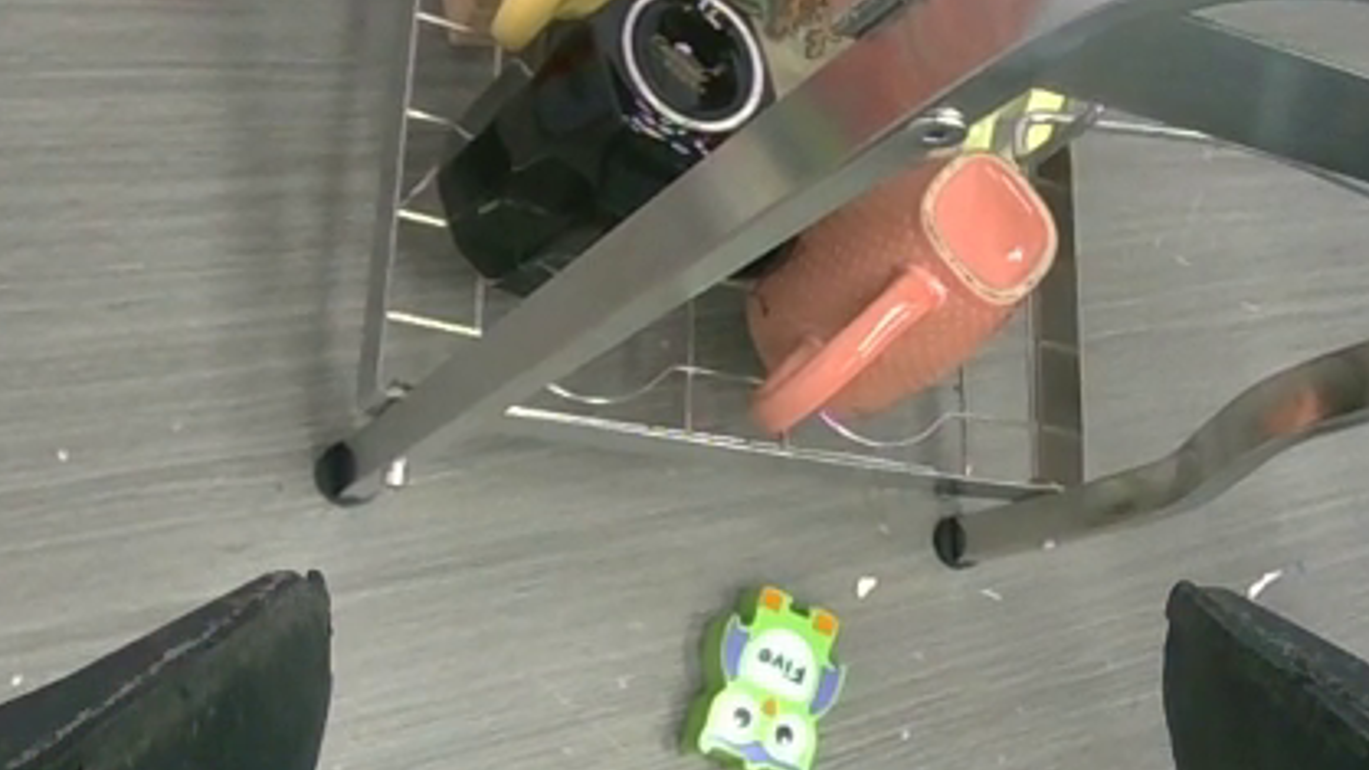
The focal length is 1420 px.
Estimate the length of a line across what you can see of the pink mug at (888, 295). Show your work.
True span ~ 11.6 cm
Edges: (768, 367), (1042, 205)
Span in pixels = sqrt((1042 - 768)**2 + (367 - 205)**2) = 318 px
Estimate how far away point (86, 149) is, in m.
0.488
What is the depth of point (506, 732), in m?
0.513
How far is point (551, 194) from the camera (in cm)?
44.3
